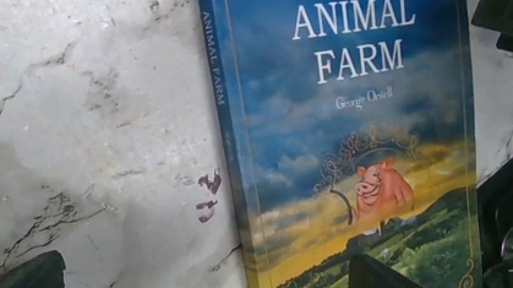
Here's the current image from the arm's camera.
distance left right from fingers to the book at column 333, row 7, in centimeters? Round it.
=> right 5 cm
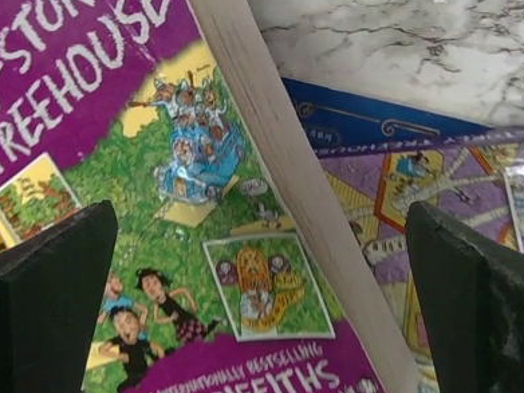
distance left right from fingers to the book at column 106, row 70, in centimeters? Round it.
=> left 5 cm
